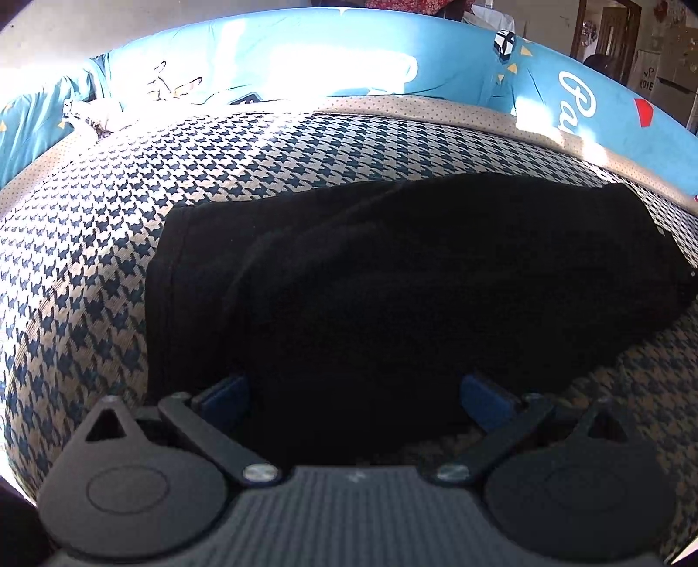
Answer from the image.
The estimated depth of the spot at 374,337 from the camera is 16 centimeters.
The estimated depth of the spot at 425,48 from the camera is 36 centimeters.
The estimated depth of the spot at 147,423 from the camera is 7 centimeters.
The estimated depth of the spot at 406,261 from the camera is 19 centimeters.
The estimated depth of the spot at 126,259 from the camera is 20 centimeters.
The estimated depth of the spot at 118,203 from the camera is 25 centimeters.
